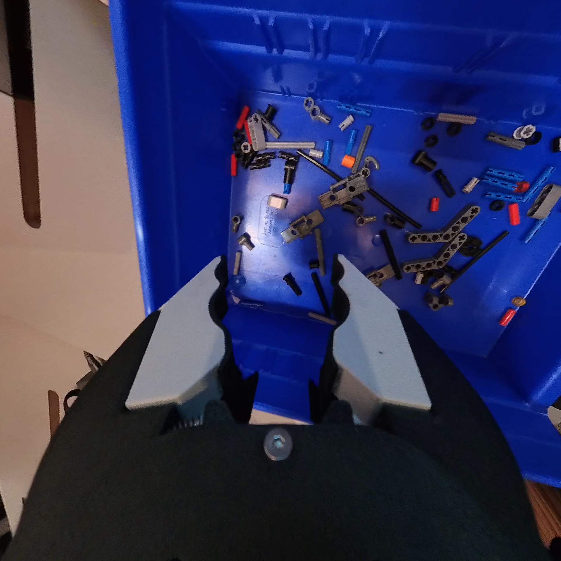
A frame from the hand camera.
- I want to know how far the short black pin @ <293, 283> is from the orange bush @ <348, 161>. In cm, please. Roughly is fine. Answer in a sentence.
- The orange bush @ <348, 161> lies at a distance from the short black pin @ <293, 283> of about 11 centimetres.
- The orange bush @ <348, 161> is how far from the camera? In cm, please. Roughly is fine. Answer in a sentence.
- The camera is separated from the orange bush @ <348, 161> by 17 centimetres.
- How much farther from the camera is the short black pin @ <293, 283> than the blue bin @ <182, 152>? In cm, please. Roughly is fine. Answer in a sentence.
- The depth gap between the blue bin @ <182, 152> and the farther short black pin @ <293, 283> is 9 centimetres.
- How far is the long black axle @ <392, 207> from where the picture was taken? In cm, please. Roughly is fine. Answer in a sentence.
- Measured from the camera, the long black axle @ <392, 207> is 18 centimetres away.
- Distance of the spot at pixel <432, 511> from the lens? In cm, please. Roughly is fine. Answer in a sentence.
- Measured from the camera, the spot at pixel <432, 511> is 4 centimetres away.
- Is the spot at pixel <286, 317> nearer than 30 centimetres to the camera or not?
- Yes.
